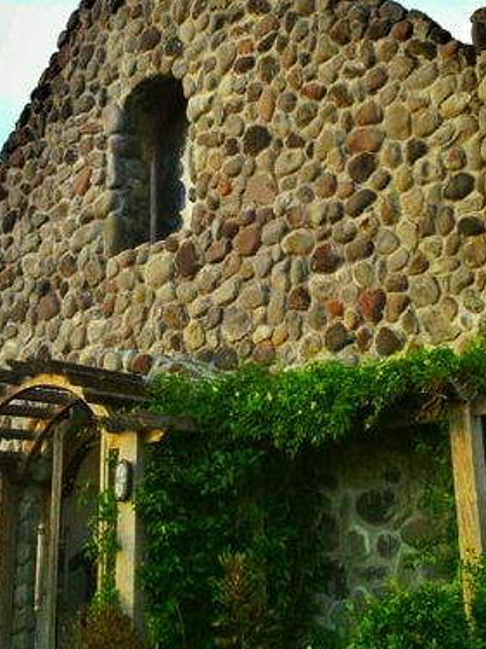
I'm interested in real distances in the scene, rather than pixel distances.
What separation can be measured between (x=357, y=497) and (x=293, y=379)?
107cm

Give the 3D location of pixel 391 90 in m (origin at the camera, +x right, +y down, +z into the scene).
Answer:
(1.23, -1.93, 9.16)

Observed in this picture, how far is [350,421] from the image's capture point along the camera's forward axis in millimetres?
8088

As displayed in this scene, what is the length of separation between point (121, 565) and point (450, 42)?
4768 mm

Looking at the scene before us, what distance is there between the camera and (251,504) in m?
8.72

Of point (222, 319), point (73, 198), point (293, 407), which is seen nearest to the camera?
point (293, 407)

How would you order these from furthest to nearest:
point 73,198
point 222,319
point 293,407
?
point 73,198, point 222,319, point 293,407

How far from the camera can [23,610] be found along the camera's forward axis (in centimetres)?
1138

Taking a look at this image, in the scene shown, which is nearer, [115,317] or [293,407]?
[293,407]

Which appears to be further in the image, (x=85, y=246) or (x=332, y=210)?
(x=85, y=246)

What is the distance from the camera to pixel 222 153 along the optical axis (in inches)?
416

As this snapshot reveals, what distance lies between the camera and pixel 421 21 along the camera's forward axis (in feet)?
29.8

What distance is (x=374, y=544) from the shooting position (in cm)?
852

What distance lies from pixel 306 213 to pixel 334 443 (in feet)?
6.71

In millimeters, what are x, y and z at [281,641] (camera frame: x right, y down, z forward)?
(288, 2375, 8604)

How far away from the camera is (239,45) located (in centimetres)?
1061

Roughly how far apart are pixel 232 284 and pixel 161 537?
107 inches

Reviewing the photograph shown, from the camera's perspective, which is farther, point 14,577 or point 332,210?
point 14,577

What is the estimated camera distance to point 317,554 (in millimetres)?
8803

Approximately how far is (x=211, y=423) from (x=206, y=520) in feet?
2.39

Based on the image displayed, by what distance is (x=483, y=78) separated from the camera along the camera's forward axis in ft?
27.7

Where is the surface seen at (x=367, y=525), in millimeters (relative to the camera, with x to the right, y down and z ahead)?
(945, 1517, 8599)

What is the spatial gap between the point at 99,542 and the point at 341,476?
192 cm
